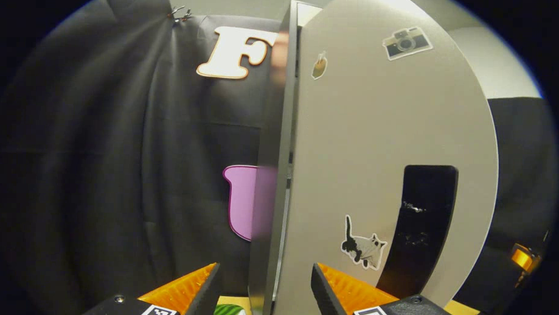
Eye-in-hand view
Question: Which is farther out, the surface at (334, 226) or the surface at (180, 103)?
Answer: It would be the surface at (180, 103).

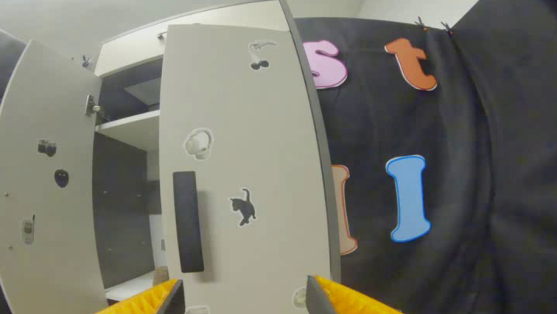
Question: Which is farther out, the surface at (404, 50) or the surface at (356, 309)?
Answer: It would be the surface at (404, 50).

